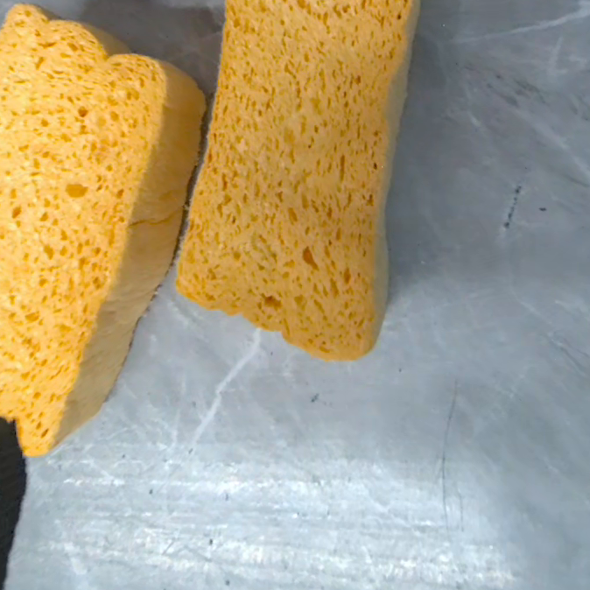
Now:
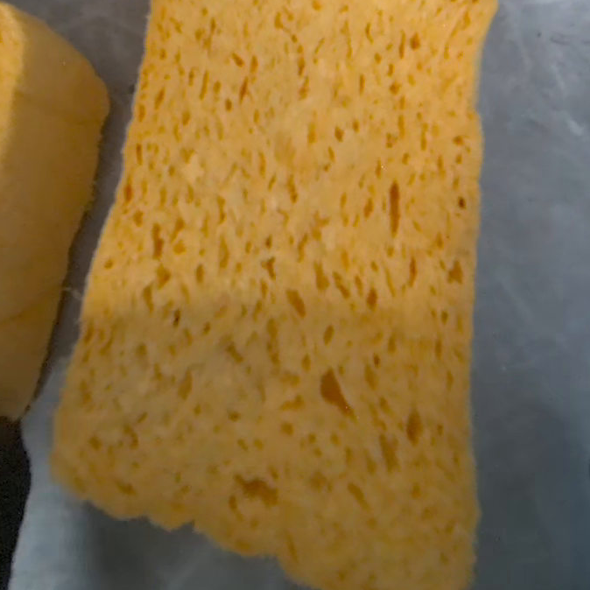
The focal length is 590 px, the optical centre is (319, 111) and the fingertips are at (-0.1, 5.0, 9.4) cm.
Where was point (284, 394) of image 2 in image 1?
[285, 258]
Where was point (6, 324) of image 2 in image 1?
[155, 223]
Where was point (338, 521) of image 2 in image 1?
[309, 317]
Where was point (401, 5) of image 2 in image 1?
[352, 59]
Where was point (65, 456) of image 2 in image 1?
[182, 282]
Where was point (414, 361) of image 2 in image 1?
[348, 244]
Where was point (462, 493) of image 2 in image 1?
[369, 306]
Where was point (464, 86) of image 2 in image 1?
[381, 104]
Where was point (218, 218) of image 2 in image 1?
[254, 171]
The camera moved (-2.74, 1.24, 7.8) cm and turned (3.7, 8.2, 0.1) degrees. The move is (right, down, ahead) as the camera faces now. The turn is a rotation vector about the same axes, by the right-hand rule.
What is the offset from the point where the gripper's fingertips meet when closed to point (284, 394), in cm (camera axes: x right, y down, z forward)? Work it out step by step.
In image 1: (285, 258)
Lens distortion: small
With the camera's turn undone = (285, 258) rotated by (-3.7, -8.2, -0.1) degrees = (198, 303)
Parallax in y = 303 − 394 = -91 px
Pixels from centre = 303 − 111 = 192 px
Depth = (focal length × move down − pixels from centre × move ahead) / parallax = (590 × 1.24 − 192 × 7.8) / (-91) = (731.6 − 1497.6) / (-91) = -766 / (-91) = 8.4 cm
Right of the camera ≈ -0.5 cm
Down from the camera ≈ 3.8 cm
From the fingertips = (right, down, depth) − fingertips = (-0.5, 3.8, 8.4) − (-0.1, 5.0, 9.4) = (-0.4, -1.2, -1.0) cm
Would the fingertips close on that exact spot? maybe
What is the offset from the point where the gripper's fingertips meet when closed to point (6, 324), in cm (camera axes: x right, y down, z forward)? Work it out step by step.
In image 1: (155, 223)
Lens distortion: small
With the camera's turn undone = (155, 223) rotated by (-3.7, -8.2, -0.1) degrees = (56, 271)
Parallax in y = 271 − 324 = -53 px
Pixels from centre = 271 − 111 = 160 px
Depth = (focal length × move down − pixels from centre × move ahead) / parallax = (590 × 1.24 − 160 × 7.8) / (-53) = (731.6 − 1248) / (-53) = -516.4 / (-53) = 9.7 cm
Right of the camera ≈ -5.2 cm
Down from the camera ≈ 3.3 cm
From the fingertips = (right, down, depth) − fingertips = (-5.2, 3.3, 9.7) − (-0.1, 5.0, 9.4) = (-5.1, -1.7, 0.3) cm
Would the fingertips close on that exact spot? no
